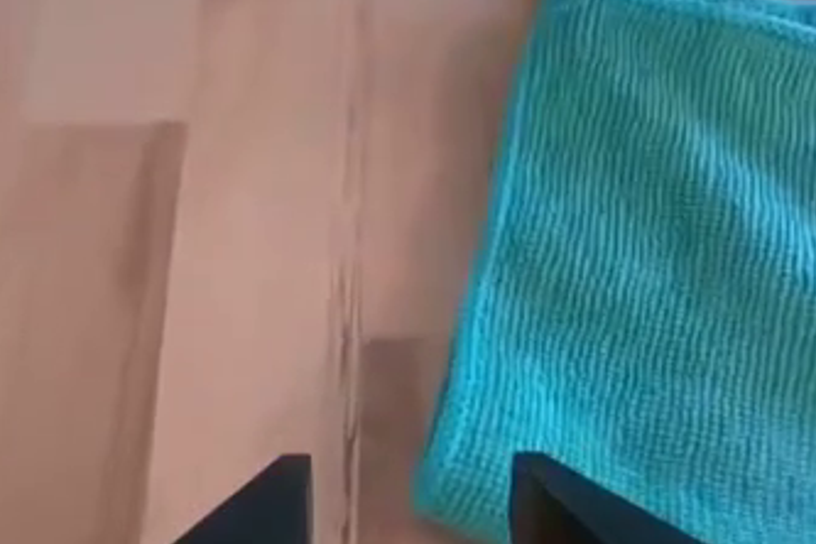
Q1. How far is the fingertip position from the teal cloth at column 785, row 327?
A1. 10.1 centimetres

